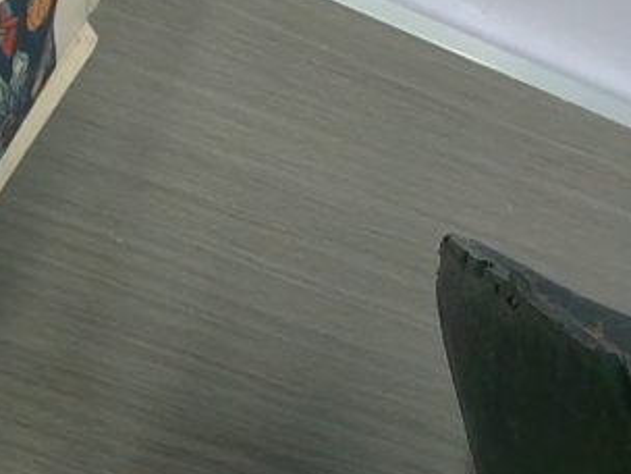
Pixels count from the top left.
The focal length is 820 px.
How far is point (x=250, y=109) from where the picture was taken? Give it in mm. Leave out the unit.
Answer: 533
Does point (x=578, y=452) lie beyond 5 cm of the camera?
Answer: yes
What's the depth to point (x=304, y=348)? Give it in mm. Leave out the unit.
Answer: 495
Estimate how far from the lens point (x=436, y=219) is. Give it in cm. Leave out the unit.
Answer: 55.9
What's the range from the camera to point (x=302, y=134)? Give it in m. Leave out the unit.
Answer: 0.540
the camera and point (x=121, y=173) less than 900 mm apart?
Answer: yes
